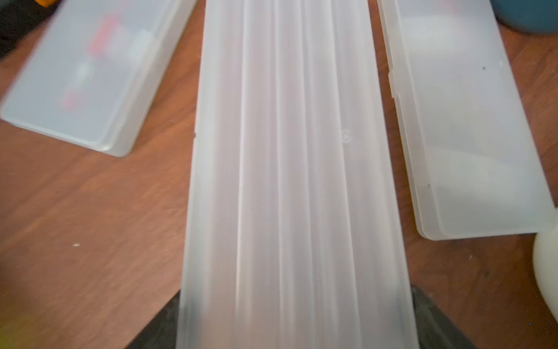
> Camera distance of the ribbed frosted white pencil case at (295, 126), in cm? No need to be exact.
11 cm.
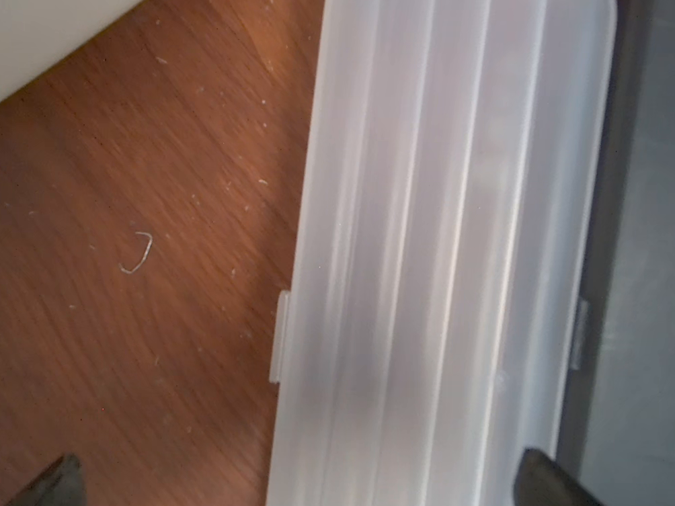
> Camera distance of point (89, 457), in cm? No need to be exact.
15 cm.
